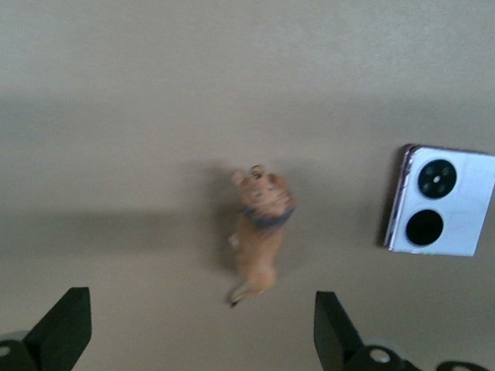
### In the camera view, which side of the phone, right or left, faces toward the gripper?
A) left
B) right
A)

### Would a hand coming straight in from the right edge of the frame pass the lion statue's horizontal position before reaching the phone's?
A) no
B) yes
A)

